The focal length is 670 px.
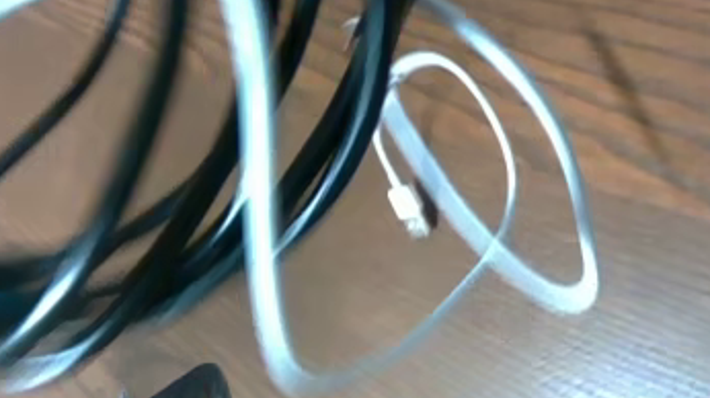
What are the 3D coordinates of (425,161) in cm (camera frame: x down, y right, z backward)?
(-1.9, 3.6, -33.4)

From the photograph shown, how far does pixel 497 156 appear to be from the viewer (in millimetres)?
306

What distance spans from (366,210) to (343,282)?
4.1cm

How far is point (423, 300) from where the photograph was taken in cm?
32.8

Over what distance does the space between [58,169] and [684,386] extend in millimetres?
518

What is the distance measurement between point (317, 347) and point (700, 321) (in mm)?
206

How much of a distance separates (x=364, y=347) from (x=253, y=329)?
0.088m

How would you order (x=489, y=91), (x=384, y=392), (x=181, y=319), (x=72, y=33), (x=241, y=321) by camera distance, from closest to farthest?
1. (x=489, y=91)
2. (x=384, y=392)
3. (x=241, y=321)
4. (x=181, y=319)
5. (x=72, y=33)

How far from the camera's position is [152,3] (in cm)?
52.1

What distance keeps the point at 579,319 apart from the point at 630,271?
0.099ft

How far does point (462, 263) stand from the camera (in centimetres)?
31.4

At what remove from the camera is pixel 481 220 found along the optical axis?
30.9 centimetres

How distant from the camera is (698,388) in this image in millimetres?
236

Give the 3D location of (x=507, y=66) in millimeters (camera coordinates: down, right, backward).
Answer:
(-62, 72, -305)

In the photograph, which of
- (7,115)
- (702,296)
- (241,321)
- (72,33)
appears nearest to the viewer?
(702,296)

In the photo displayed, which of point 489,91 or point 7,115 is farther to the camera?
point 7,115

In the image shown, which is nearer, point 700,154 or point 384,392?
point 700,154

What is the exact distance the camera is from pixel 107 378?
51.5 cm

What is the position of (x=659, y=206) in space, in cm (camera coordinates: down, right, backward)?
(0.3, 12.2, -25.2)

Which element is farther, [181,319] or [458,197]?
[181,319]

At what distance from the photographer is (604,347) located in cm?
26.3

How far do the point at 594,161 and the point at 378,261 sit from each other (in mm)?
127

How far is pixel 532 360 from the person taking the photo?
285mm
